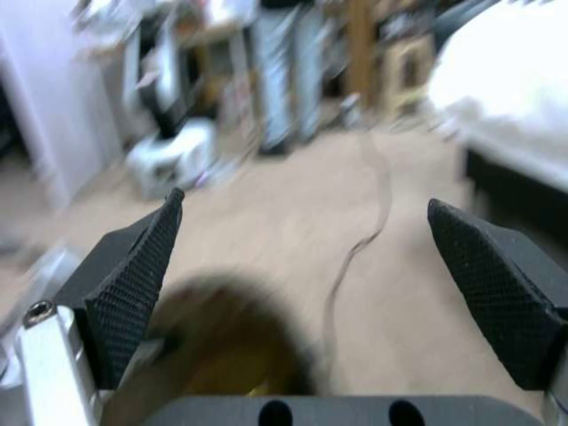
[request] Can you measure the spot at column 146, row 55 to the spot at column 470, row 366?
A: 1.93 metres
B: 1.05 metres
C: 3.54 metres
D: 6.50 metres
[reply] A
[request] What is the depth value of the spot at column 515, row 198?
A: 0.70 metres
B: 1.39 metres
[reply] A
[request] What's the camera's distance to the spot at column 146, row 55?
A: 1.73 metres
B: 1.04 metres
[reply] A
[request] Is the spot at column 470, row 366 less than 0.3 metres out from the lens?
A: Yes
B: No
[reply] B
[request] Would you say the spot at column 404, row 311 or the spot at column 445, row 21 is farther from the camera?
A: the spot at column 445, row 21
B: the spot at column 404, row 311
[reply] A
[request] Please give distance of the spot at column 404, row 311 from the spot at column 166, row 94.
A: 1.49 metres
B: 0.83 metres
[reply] A
